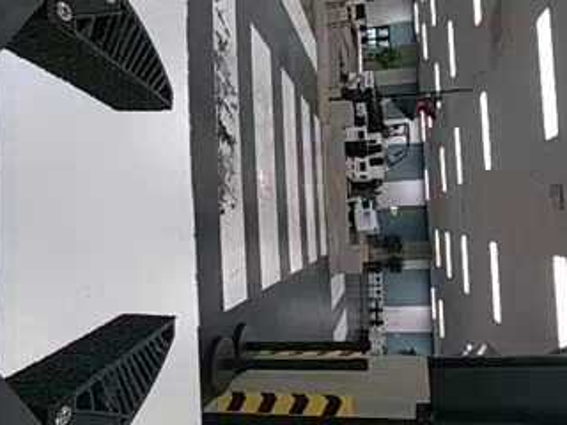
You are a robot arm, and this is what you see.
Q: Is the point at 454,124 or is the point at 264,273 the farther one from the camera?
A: The farther one is the point at 454,124.
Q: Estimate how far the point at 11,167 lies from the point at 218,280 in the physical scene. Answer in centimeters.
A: 215 cm or so.
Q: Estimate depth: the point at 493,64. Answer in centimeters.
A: Maybe 536 cm.
